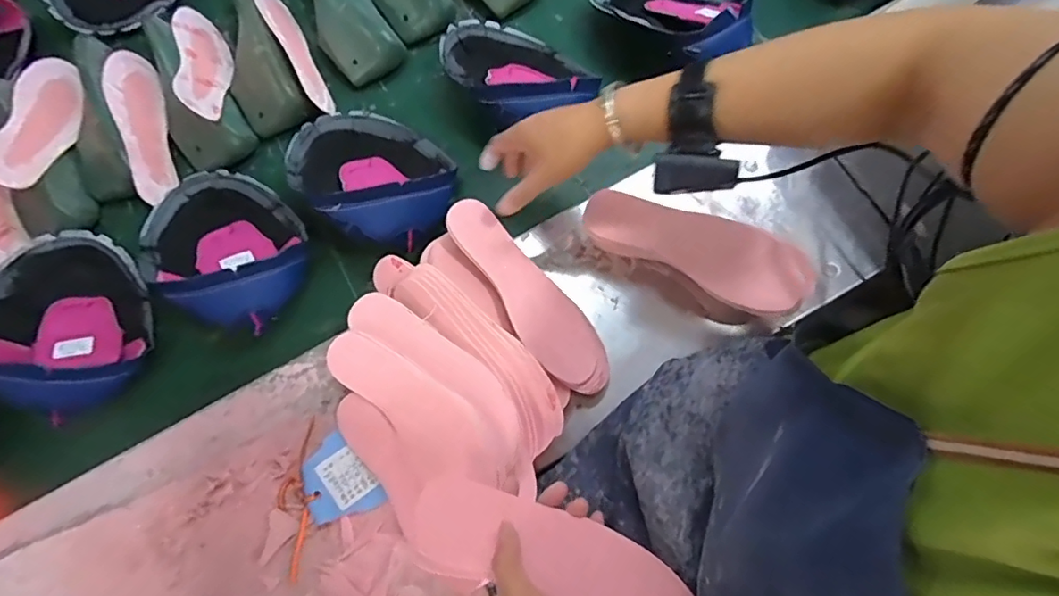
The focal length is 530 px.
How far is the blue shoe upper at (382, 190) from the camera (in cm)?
61.8
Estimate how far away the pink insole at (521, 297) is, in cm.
55.3
